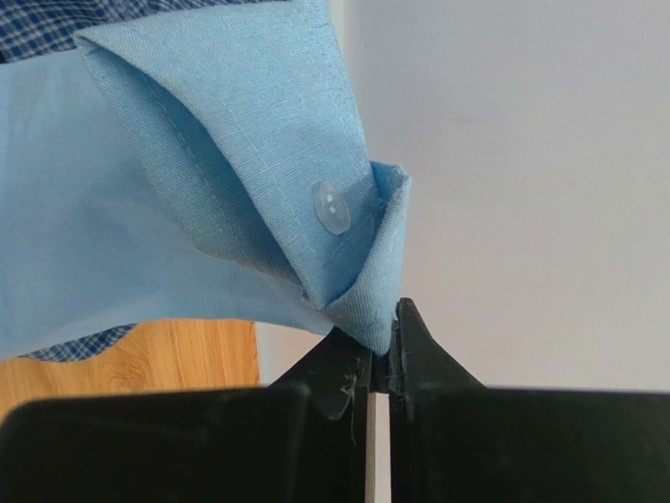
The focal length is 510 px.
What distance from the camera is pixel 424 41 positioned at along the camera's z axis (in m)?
0.364

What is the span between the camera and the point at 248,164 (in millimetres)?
106

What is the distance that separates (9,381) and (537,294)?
374 mm

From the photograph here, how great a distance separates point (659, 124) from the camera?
29.3 centimetres

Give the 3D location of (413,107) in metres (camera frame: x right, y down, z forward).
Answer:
(0.061, -0.111, 0.385)

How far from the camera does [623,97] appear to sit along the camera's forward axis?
0.986ft

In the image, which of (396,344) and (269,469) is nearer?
(269,469)

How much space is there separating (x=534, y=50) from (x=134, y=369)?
0.390 m

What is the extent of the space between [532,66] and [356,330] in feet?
0.951

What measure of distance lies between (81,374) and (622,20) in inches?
17.41

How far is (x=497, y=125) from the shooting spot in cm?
35.2

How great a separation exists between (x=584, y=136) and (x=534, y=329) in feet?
0.499

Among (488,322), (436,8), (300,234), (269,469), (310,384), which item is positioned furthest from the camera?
(488,322)

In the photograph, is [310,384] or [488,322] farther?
[488,322]

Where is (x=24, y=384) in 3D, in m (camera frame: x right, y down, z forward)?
(-0.209, 0.090, 0.362)

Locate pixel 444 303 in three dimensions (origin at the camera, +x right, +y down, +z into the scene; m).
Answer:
(0.094, 0.044, 0.424)

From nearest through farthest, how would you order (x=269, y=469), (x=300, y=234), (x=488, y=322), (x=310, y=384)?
1. (x=269, y=469)
2. (x=310, y=384)
3. (x=300, y=234)
4. (x=488, y=322)

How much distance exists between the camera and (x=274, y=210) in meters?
0.107

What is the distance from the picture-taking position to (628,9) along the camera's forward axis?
0.285m

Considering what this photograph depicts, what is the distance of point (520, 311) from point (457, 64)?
7.59 inches

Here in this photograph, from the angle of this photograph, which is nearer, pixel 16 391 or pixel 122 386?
pixel 16 391

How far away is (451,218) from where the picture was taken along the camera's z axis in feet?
1.298

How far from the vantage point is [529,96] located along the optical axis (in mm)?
333
